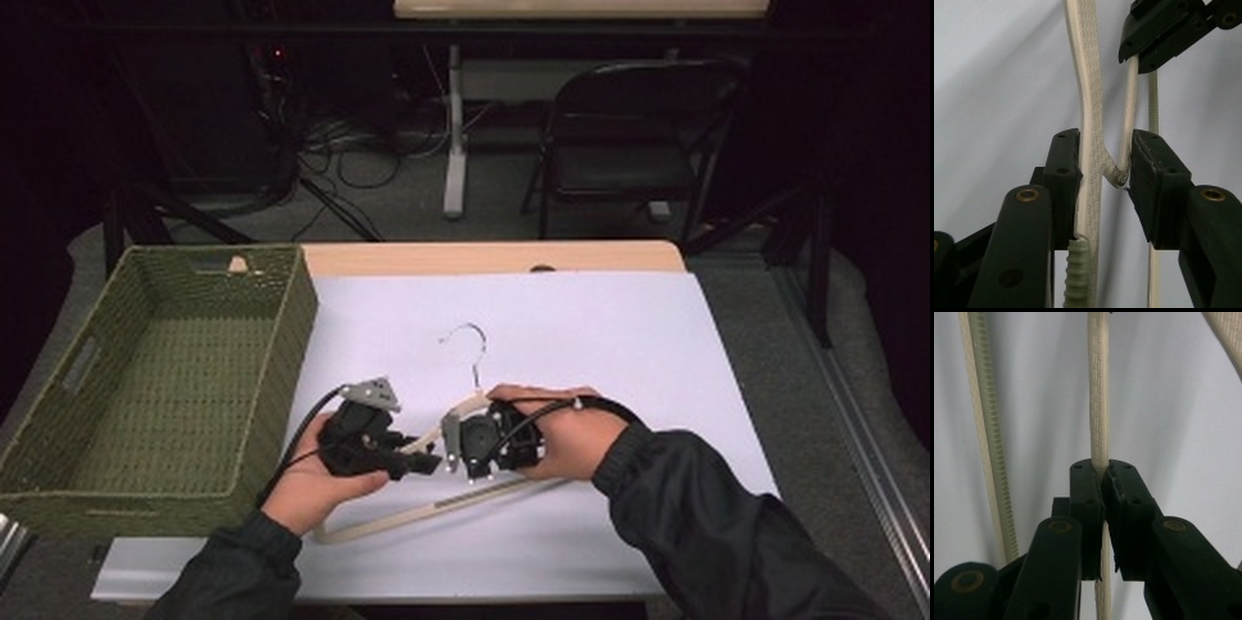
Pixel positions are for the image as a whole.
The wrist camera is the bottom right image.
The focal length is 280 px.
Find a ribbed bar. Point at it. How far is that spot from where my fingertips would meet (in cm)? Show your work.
Where the fingertips would meet: at (1098, 481), depth: about 11.2 cm
Ribbed bar: at (987, 434), depth: about 14.5 cm
Forward = object depth - fingertip depth = 14.5 - 11.2 = 3.3 cm
Right of the fingertips: about -5.5 cm
Down from the fingertips: about -2.3 cm
Straight-line distance = sqrt(forward^2 + right^2 + down^2) = sqrt(3.3^2 + (-5.5)^2 + (-2.3)^2) = 6.8 cm
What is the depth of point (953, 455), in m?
0.146
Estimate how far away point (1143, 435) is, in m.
0.183
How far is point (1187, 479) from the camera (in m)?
0.202
